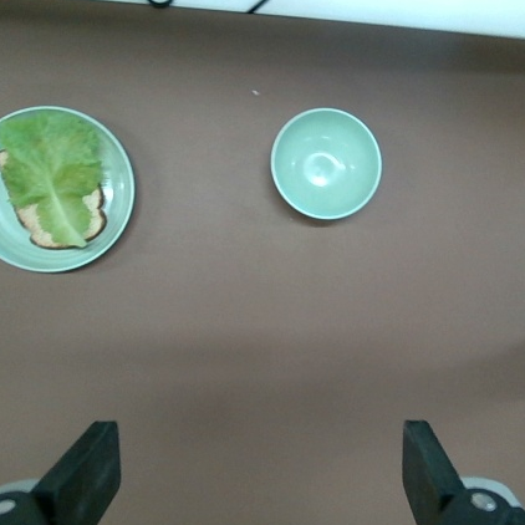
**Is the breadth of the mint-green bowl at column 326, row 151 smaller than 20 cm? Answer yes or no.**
yes

